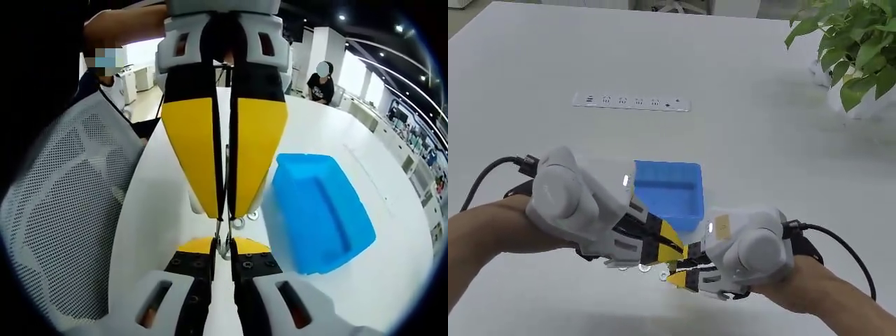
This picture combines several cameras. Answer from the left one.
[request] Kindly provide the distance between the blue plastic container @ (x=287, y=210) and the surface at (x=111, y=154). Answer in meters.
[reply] I'd say 0.290 m.
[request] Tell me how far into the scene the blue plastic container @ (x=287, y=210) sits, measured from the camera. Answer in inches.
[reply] About 7.0 in from the camera.
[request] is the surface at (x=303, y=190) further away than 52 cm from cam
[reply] No.
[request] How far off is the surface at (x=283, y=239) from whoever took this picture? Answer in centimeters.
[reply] Roughly 16.5 cm from the viewpoint.
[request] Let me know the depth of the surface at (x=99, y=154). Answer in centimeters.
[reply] About 17.4 cm.
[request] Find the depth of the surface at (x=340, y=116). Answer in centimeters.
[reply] Around 62.6 cm.
